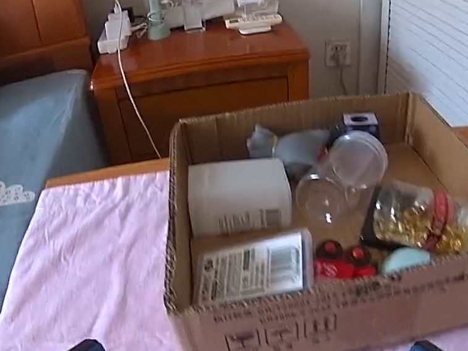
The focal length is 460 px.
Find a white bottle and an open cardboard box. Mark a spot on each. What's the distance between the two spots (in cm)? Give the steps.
White bottle: at (237, 197), depth ≈ 37.2 cm
Open cardboard box: at (360, 321), depth ≈ 28.4 cm
Offset in the image plane ≈ 11.8 cm
Depth offset = 37.2 − 28.4 = 8.8 cm
Total distance = √(offset in the image plane² + depth offset²) = √(11.8² + 8.8²) = 14.7 cm
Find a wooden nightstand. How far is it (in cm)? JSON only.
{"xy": [199, 84], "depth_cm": 95.2}
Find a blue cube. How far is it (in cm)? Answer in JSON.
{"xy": [360, 123], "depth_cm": 42.6}
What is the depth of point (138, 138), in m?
1.01
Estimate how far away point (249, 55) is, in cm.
92.8
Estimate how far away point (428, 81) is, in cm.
109.6
